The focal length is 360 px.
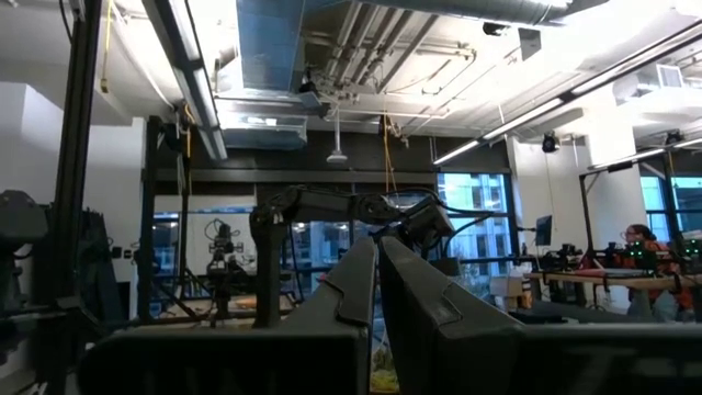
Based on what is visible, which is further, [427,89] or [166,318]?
[427,89]

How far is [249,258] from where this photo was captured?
2.005 meters

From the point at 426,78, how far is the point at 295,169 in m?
2.200

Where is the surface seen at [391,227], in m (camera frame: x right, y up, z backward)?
(0.072, -0.054, -0.617)

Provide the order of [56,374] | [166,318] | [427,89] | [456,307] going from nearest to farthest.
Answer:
[456,307] → [56,374] → [166,318] → [427,89]

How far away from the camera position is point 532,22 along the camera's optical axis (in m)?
2.493

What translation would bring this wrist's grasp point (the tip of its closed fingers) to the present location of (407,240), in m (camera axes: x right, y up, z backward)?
(0.089, -0.058, -0.501)

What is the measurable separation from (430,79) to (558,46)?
1284 millimetres

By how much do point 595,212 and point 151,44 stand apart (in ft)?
18.788

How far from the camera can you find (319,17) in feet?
10.220

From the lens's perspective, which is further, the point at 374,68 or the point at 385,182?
the point at 385,182

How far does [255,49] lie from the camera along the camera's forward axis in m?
2.965

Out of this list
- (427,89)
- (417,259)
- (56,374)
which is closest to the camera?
(417,259)

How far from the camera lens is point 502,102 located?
458.2cm

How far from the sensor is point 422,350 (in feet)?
0.212

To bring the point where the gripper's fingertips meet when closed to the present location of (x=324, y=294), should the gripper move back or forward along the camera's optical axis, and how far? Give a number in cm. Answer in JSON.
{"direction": "back", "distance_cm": 3.9}

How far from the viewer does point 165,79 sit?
3.604 metres

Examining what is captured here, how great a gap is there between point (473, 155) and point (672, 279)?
3.106 metres

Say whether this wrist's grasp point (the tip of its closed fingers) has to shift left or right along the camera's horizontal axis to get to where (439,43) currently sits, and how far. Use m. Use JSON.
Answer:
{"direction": "right", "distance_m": 0.868}

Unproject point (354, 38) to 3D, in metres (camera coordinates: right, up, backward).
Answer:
(0.053, 1.489, -3.379)

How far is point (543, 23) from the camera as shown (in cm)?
251.8

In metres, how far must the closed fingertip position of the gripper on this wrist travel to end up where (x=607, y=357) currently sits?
0.075

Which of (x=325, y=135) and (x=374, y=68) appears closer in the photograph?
(x=374, y=68)

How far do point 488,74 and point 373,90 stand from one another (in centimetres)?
130.5

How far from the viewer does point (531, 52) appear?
313.2cm

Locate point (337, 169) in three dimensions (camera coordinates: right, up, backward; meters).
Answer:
(-0.175, 0.387, -5.237)

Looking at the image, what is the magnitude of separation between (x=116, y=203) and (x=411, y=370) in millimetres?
4239
